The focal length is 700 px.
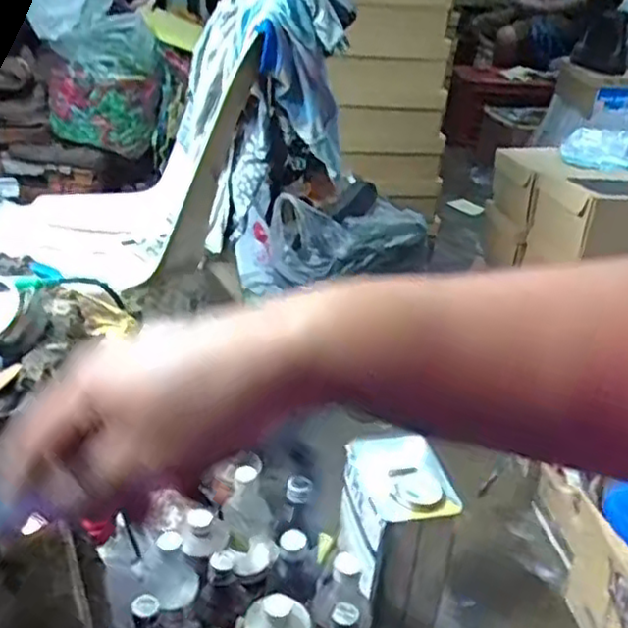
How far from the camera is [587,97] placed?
7.442 feet

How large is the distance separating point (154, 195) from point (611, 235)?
732mm

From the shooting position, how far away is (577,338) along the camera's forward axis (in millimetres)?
283

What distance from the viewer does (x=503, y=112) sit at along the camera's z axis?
9.057ft

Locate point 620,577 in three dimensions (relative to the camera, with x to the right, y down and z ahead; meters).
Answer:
(0.366, 0.315, 0.838)

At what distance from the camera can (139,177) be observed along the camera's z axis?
1874 mm

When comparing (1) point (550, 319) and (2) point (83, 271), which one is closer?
(1) point (550, 319)

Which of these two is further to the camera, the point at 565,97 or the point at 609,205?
the point at 565,97

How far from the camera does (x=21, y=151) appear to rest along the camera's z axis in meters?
1.74

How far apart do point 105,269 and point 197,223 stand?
0.23m

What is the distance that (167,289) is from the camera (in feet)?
3.14

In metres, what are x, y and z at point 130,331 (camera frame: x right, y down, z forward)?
(-0.139, 0.013, 0.531)

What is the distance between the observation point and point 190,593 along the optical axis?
0.84 metres

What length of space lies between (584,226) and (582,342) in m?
0.81

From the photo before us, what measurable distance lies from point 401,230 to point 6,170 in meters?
0.98

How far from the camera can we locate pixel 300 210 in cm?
164.8

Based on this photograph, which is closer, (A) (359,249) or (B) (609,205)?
(B) (609,205)

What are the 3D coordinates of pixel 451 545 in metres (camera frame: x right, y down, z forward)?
(0.203, 0.340, 1.030)

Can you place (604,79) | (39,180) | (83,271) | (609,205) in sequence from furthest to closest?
(604,79) > (39,180) > (83,271) > (609,205)

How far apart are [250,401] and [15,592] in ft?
1.35

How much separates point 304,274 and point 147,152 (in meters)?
0.54

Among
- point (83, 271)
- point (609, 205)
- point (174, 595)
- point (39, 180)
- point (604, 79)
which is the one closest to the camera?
point (174, 595)

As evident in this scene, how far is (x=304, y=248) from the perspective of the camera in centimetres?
163.0
